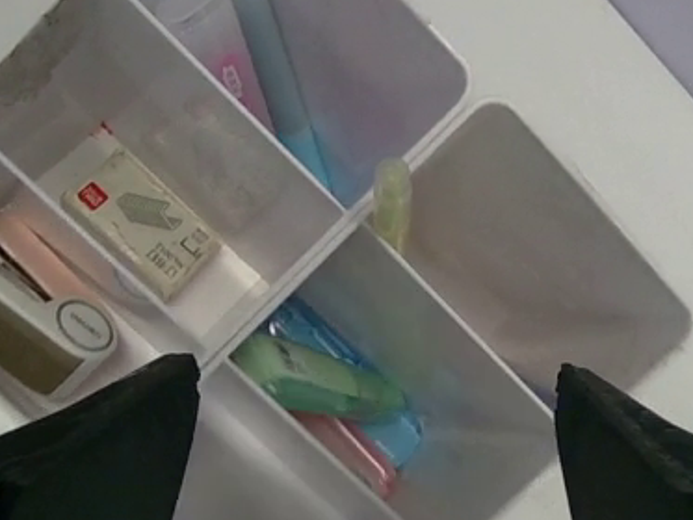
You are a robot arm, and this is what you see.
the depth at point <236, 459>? 288mm
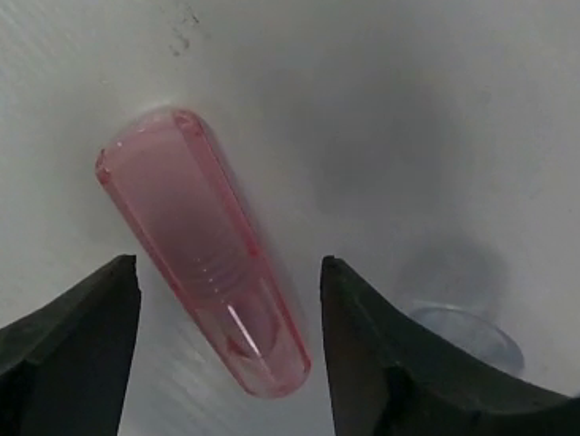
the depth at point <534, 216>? 173mm
